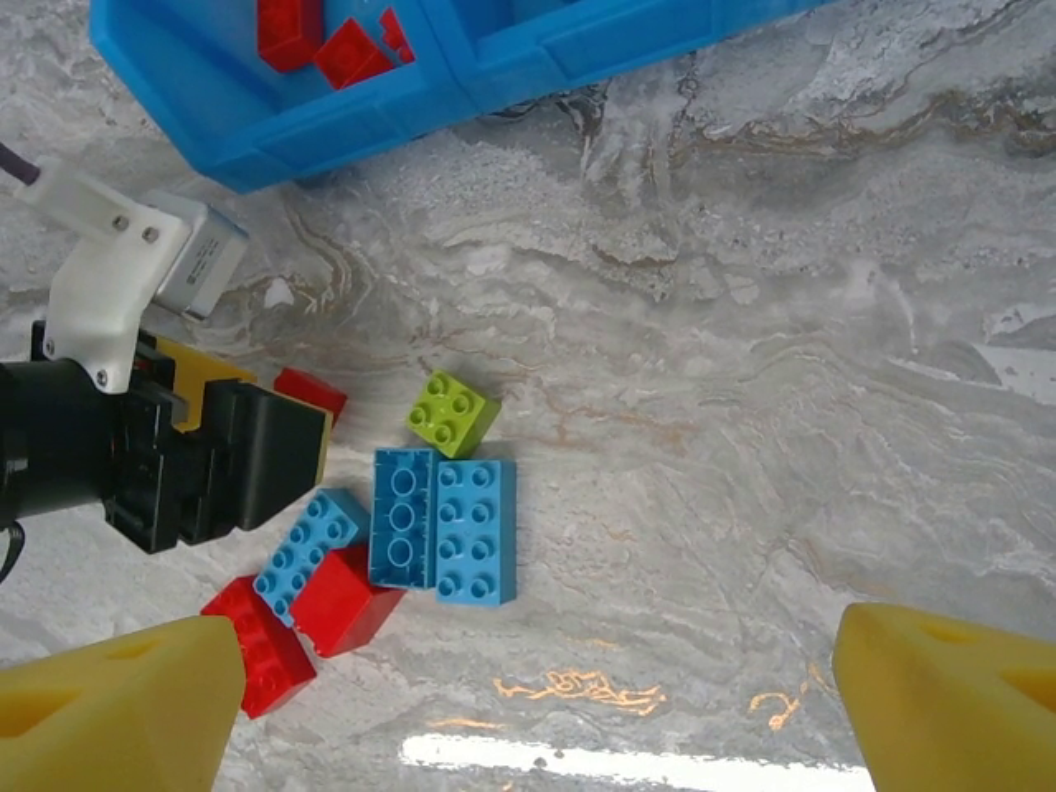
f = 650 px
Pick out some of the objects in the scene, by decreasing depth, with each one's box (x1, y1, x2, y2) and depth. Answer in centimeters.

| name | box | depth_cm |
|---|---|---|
| red toy brick | [257, 0, 323, 73] | 36.5 |
| red toy brick | [315, 20, 393, 89] | 34.5 |
| red toy brick | [381, 8, 414, 64] | 32.9 |
| blue plastic bin | [91, 0, 827, 191] | 32.8 |
| blue toy brick | [254, 488, 370, 627] | 31.5 |
| red toy brick | [201, 576, 317, 718] | 31.5 |
| green toy brick | [408, 370, 500, 459] | 30.0 |
| blue toy brick | [368, 449, 442, 589] | 29.8 |
| red toy brick | [290, 544, 404, 658] | 29.2 |
| blue toy brick | [436, 460, 516, 607] | 28.5 |

